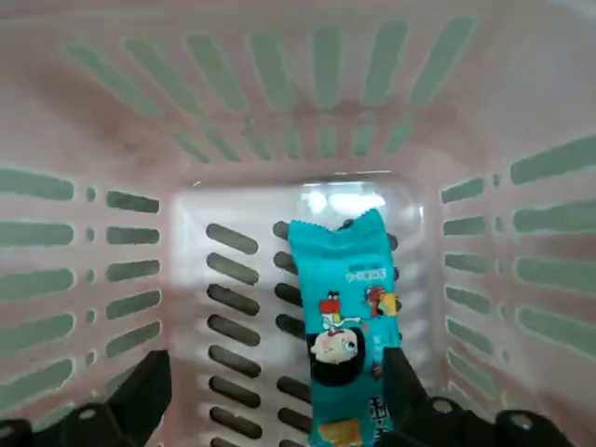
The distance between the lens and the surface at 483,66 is 10.4 centimetres.
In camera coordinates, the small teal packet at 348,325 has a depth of 17.4 centimetres.
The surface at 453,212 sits 17.8 centimetres from the camera.
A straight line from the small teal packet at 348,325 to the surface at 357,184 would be 8.2 centimetres long.
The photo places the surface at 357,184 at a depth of 21.3 centimetres.
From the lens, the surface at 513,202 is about 12.8 centimetres away.
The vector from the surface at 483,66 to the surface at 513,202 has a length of 5.0 centimetres.
